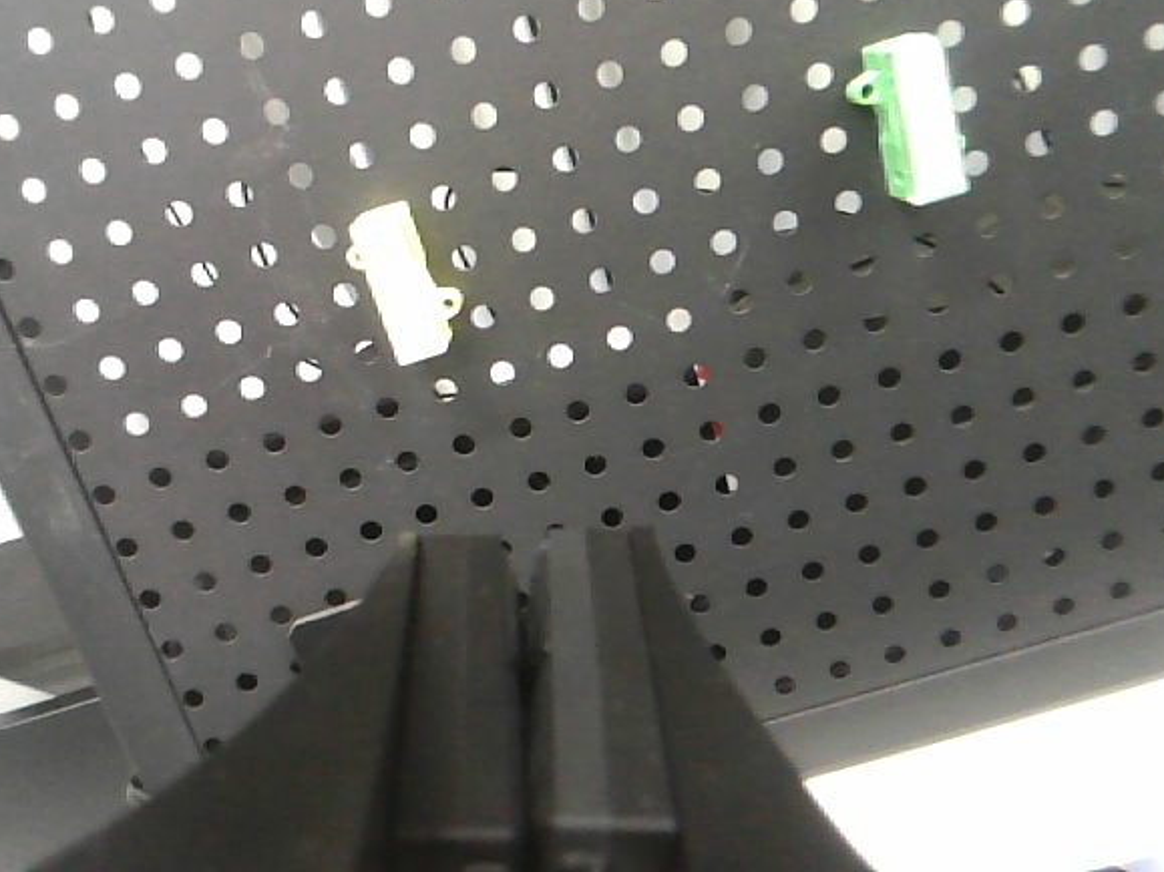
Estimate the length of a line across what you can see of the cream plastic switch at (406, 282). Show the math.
Physical size ≈ 3.9 cm
Edges: (371, 209), (441, 354)
Size in the image = √((441 - 371)² + (354 - 209)²) = 161 px
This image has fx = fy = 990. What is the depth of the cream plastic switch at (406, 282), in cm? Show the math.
Distance = focal length × physical size / size in the image = 990 × 3.9 / 161 = 24.0 cm
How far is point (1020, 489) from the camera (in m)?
0.265
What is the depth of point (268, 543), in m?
0.266
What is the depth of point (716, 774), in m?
0.072
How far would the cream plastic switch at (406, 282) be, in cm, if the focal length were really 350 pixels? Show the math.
Distance = focal length × physical size / size in the image = 350 × 3.9 / 161 = 8.5 cm
